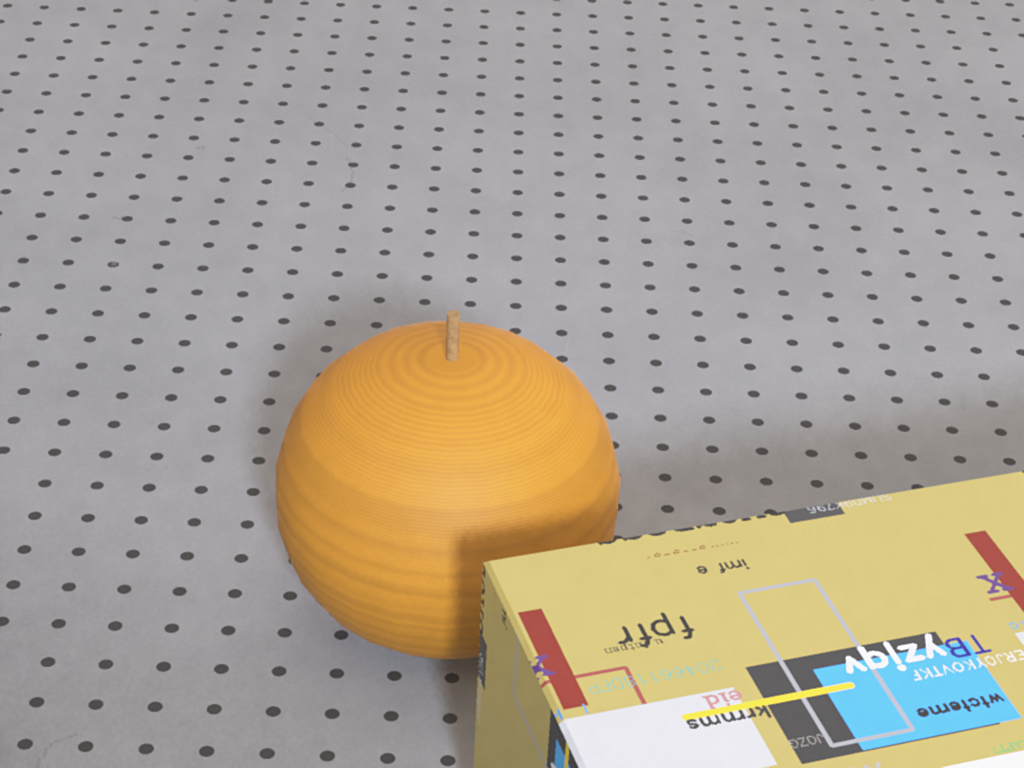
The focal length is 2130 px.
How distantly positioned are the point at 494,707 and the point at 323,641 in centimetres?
7.9

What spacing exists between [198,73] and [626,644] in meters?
0.347

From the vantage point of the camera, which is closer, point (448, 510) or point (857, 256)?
point (448, 510)

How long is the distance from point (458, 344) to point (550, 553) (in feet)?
0.201

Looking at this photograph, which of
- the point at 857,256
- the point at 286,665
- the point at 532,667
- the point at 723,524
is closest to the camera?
the point at 532,667

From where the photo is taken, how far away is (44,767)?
40.5 cm

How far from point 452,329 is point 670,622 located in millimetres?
84

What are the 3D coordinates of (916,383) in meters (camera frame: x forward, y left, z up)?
(0.524, -0.099, 0.000)

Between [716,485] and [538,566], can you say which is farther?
[716,485]

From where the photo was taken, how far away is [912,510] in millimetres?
376

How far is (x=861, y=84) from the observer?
0.656 metres

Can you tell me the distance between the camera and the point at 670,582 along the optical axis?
35.7 cm

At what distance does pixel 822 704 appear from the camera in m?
0.334

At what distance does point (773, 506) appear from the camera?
48.1 cm

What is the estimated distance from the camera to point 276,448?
1.610 ft

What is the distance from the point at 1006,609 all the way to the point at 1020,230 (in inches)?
9.92

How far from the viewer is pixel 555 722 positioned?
1.086ft

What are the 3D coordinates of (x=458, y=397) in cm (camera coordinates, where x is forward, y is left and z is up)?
(40.2, 1.0, -0.3)

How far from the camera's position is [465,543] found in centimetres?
39.6

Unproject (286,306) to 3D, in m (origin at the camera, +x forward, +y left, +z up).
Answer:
(0.540, 0.057, 0.020)

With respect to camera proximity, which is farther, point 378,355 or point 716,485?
point 716,485

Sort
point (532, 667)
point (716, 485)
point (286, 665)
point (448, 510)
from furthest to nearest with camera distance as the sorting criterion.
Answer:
point (716, 485), point (286, 665), point (448, 510), point (532, 667)
